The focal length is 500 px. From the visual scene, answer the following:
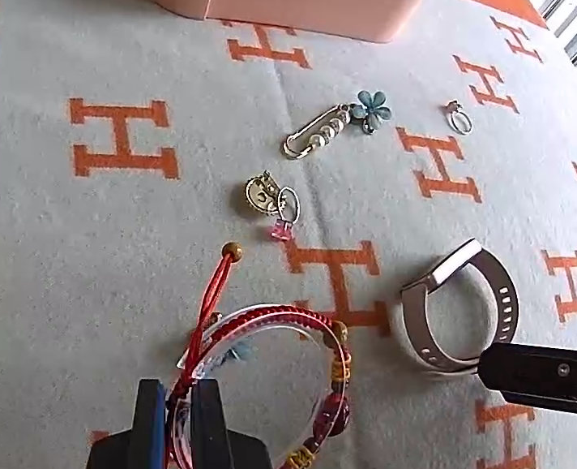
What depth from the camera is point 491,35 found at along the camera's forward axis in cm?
37.9

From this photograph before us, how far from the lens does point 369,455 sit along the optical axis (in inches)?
7.52

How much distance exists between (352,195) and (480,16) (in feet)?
0.872

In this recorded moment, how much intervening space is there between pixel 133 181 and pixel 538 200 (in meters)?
0.253

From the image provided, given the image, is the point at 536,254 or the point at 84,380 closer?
the point at 84,380

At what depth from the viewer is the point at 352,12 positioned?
0.280 m

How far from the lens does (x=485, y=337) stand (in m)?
0.238

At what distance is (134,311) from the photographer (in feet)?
0.596

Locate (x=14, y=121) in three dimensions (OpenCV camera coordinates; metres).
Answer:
(-0.121, -0.054, 0.198)

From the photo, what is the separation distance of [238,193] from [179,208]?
0.093 ft

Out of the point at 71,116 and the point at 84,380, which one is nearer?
the point at 84,380

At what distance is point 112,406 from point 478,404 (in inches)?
6.65

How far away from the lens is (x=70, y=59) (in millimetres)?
222

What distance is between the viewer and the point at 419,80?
30.6cm

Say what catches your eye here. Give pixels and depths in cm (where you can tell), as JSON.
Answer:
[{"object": "red beaded bracelet", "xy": [301, 378]}, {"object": "blanket", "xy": [9, 224], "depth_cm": 17.7}]

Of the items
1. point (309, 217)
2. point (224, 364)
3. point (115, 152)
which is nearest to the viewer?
point (224, 364)

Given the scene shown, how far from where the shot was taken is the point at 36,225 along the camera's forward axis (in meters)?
0.182

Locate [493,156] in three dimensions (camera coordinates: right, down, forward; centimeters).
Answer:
(13.4, -5.1, 30.1)
